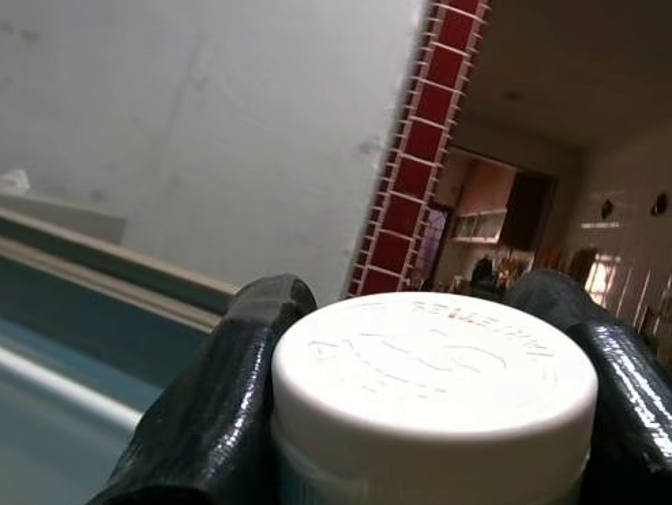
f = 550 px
Give a pixel on a white-capped jar, and its distance along the optical axis in cm. Return JSON.
Answer:
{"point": [435, 436], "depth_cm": 5}
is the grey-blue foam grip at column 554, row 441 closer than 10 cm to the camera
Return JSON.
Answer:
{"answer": null}
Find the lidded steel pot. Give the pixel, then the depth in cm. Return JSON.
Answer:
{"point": null, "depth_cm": null}
